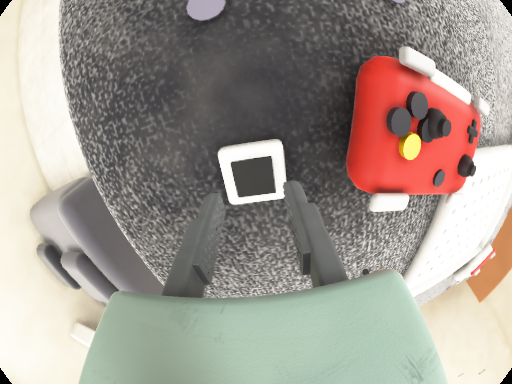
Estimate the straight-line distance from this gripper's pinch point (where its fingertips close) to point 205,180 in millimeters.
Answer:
48

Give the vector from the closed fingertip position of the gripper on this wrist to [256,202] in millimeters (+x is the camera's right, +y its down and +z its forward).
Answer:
(2, 12, 35)

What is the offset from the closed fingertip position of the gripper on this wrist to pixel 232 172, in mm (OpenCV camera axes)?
(-16, -12, 4)

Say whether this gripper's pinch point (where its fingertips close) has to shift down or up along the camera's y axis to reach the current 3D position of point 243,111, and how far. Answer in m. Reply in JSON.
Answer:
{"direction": "up", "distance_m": 0.057}

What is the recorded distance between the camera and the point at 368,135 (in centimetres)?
10.3

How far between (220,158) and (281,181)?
1.99 inches

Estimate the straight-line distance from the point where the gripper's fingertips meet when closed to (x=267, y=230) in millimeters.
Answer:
68

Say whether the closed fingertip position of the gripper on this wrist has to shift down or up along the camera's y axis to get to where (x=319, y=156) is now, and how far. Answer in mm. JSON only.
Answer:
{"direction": "up", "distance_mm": 27}

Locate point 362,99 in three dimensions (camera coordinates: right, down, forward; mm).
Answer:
(70, -61, 99)

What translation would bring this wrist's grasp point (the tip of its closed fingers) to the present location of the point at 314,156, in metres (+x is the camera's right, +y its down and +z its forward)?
(0.051, -0.027, 0.014)

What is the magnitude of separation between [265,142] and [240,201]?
0.173 feet

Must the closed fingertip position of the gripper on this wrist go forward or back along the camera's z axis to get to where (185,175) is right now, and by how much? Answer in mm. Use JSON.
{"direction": "forward", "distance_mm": 20}

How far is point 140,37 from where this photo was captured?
0.303 ft

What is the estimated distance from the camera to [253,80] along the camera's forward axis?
118mm

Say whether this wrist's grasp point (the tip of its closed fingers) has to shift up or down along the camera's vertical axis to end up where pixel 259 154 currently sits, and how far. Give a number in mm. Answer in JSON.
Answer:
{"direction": "up", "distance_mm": 25}

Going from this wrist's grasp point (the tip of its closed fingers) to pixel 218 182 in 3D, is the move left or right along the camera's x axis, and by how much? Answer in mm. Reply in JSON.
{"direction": "left", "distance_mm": 30}

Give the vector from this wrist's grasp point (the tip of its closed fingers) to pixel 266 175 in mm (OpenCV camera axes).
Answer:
(10, -10, 5)

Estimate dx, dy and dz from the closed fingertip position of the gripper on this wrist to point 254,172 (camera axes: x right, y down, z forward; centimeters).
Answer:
(0.1, -1.2, 0.4)

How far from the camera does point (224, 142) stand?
14.2 cm

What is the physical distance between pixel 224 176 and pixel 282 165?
1.80 inches
